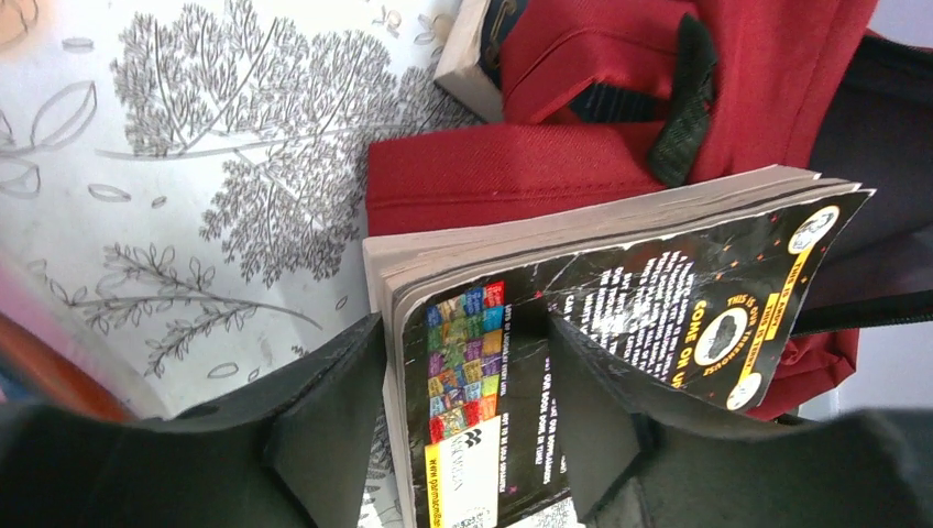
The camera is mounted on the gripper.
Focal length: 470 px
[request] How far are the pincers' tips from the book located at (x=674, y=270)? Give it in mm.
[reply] 79 millimeters from the fingertips.
